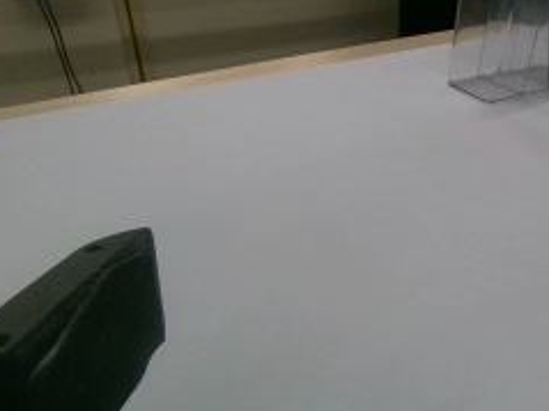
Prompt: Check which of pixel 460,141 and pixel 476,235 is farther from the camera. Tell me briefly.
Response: Pixel 460,141 sits farther back.

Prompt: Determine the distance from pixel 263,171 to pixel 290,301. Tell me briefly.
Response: Roughly 122 mm in a straight line.

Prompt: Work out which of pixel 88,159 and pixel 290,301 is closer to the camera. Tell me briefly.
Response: Looks like pixel 290,301.

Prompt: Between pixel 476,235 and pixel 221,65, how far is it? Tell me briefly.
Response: It comes to 1478 mm.

